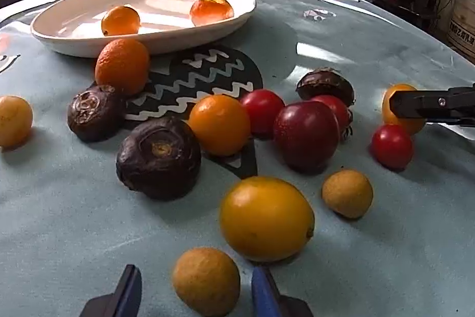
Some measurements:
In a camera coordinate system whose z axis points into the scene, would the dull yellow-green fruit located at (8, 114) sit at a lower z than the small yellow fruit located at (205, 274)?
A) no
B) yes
A
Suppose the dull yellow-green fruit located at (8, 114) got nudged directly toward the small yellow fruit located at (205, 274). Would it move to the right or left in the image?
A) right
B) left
A
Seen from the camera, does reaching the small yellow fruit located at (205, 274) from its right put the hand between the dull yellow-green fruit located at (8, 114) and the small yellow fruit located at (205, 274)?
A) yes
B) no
B
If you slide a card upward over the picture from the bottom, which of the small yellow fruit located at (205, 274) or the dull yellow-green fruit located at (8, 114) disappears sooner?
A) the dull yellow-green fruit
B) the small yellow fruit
B
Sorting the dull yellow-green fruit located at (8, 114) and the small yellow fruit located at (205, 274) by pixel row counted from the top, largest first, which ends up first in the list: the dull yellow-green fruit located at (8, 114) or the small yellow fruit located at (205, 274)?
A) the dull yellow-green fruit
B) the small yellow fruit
B
